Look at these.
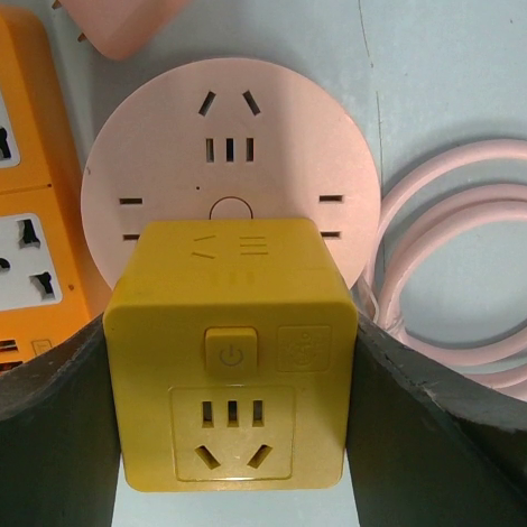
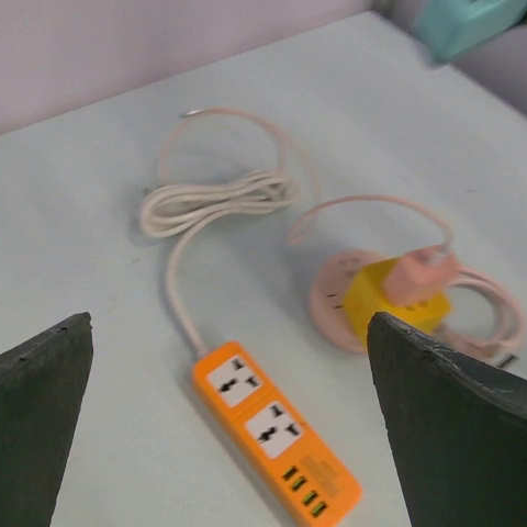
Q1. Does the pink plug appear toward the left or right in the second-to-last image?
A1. left

